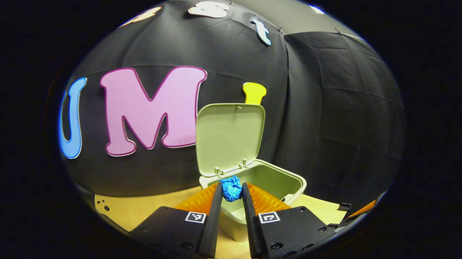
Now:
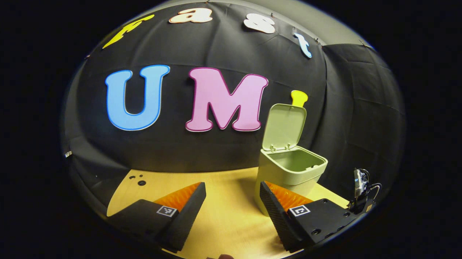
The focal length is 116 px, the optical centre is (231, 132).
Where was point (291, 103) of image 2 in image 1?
[243, 100]
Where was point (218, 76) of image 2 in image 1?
[132, 77]
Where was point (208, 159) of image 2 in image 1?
[150, 185]
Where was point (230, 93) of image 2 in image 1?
[150, 98]
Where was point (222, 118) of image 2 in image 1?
[145, 134]
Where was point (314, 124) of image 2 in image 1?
[277, 121]
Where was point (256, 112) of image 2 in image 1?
[192, 119]
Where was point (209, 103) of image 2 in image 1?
[123, 117]
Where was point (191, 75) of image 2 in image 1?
[102, 83]
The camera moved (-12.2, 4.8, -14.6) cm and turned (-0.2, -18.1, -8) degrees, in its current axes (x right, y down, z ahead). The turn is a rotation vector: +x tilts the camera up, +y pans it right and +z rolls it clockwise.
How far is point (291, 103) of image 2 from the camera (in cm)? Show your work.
Match in image 1: (243, 100)
Lens distortion: too large to triangulate
Depth by eye ≈ 60.1 cm
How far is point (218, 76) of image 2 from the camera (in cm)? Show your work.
Match in image 1: (132, 77)
Lens distortion: too large to triangulate
Depth by eye ≈ 42.4 cm
